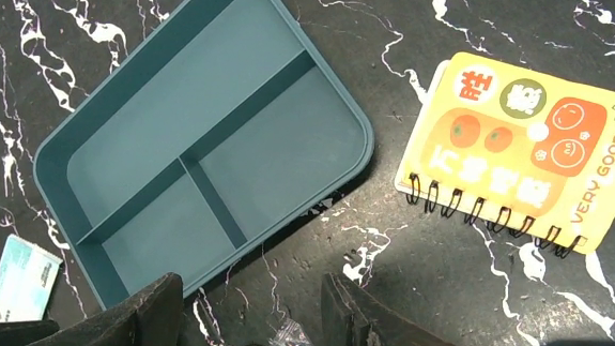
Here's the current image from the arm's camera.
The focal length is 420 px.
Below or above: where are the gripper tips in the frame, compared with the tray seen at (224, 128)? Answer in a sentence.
In the frame, the gripper tips are below the tray seen at (224, 128).
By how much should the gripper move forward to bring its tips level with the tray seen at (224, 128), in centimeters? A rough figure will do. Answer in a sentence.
The remaining forward travel before the fingers are even with the tray seen at (224, 128) is 15 cm.
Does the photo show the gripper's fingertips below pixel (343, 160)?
Yes.
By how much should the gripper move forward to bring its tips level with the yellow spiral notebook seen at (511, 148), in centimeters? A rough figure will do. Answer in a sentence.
The remaining forward travel before the fingers are even with the yellow spiral notebook seen at (511, 148) is 9 cm.
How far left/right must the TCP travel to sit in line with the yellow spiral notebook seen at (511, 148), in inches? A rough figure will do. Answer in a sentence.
The left-right offset of the yellow spiral notebook seen at (511, 148) with respect to the end effector is 5 in to the right.
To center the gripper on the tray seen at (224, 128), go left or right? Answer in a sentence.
In this image, the tray seen at (224, 128) sits on the gripper's left.
